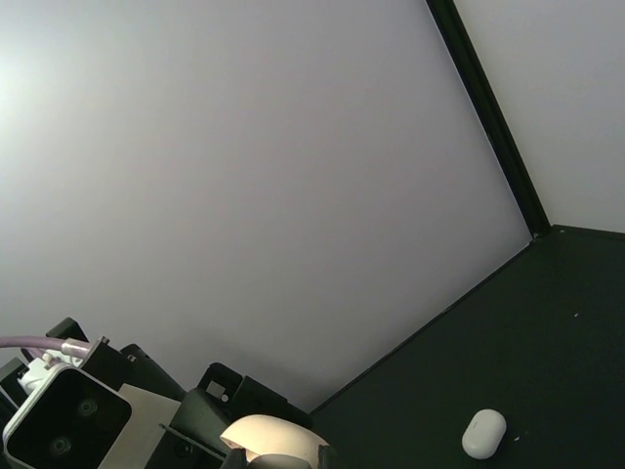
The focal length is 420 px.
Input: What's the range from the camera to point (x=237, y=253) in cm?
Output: About 72.2 cm
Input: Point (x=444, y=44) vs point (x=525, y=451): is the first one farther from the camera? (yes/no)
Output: Yes
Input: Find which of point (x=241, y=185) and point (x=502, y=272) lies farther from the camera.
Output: Point (x=502, y=272)
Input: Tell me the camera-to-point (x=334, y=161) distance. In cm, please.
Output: About 76.2 cm
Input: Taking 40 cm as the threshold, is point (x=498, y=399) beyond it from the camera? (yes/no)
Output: Yes
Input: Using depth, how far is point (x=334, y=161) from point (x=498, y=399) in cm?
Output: About 44.5 cm
